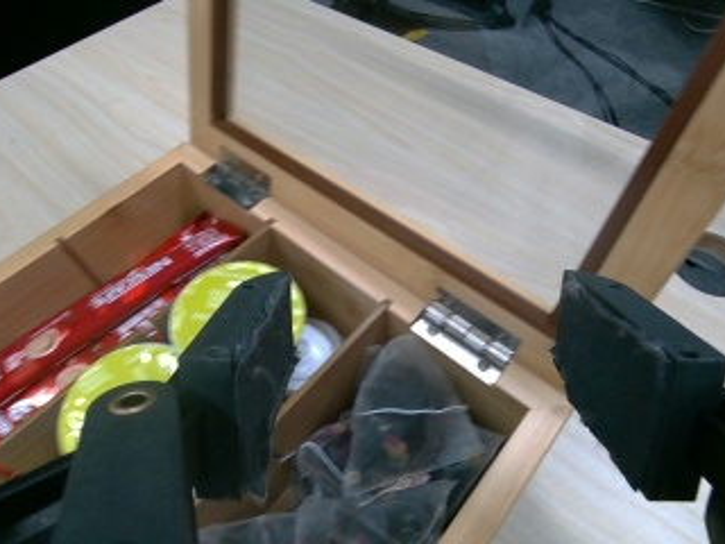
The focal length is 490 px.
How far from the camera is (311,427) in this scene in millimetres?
199

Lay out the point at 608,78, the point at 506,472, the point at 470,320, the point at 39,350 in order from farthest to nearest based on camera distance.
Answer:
the point at 608,78, the point at 39,350, the point at 470,320, the point at 506,472

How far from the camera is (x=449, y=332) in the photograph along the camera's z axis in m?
0.192

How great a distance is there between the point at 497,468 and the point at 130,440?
0.440 ft

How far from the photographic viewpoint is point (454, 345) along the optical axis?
19.0 centimetres

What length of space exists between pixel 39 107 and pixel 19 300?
26.3cm

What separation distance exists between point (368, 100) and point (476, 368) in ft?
0.436

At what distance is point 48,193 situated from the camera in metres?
0.357

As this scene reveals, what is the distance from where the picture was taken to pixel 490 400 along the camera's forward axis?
185mm

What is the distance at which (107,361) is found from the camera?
19.1 cm

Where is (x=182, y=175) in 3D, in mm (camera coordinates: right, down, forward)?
(-94, -50, 261)

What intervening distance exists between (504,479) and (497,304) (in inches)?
2.38

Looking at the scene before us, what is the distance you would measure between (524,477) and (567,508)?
0.269 ft

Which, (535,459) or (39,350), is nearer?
(535,459)

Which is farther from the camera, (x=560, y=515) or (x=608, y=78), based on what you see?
(x=608, y=78)

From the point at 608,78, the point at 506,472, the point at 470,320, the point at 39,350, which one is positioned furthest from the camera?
the point at 608,78

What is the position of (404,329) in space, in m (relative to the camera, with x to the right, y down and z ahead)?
(0.017, 0.023, 0.198)

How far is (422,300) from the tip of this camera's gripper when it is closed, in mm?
90

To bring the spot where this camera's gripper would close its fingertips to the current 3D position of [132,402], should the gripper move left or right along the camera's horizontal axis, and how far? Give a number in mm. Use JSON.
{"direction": "left", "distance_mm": 44}

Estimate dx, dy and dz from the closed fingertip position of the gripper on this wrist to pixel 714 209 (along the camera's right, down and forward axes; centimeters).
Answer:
(7.9, -2.3, 1.3)

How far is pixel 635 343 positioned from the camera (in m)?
0.073

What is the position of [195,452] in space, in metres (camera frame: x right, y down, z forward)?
(-0.022, 0.024, 0.067)

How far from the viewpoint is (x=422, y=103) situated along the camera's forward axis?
227 mm

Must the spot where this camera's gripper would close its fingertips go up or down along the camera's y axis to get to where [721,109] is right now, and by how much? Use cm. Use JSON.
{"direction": "up", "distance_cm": 4.6}

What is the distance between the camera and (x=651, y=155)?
5.13 inches
